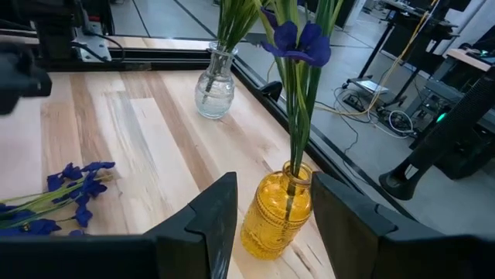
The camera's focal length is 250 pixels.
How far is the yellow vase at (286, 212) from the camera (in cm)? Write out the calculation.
Real size ~ 5.9 cm
Opposite edges: (253, 198), (305, 221)
Size in pixels = sqrt((305 - 253)**2 + (221 - 198)**2) = 57 px
Depth = focal length * real size / size in pixels = 250 * 5.9 / 57 = 25.9 cm
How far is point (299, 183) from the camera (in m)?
0.241
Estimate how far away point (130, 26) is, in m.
2.817
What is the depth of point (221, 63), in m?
0.424
